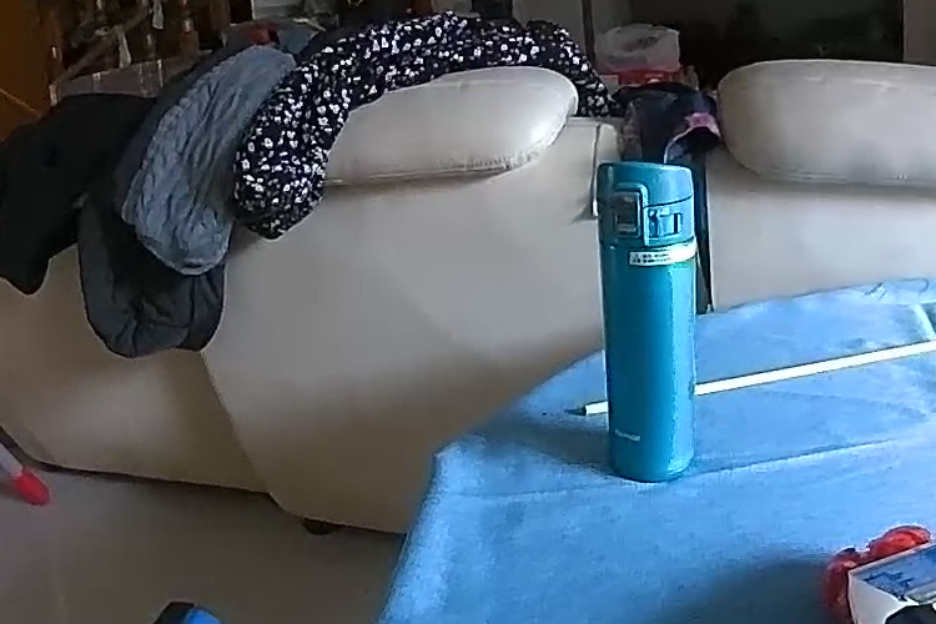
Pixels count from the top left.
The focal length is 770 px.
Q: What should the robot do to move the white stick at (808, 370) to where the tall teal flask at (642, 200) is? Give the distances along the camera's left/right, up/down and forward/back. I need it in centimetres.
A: left: 18.3; up: 9.6; back: 22.6
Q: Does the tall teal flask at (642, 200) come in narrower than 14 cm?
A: Yes
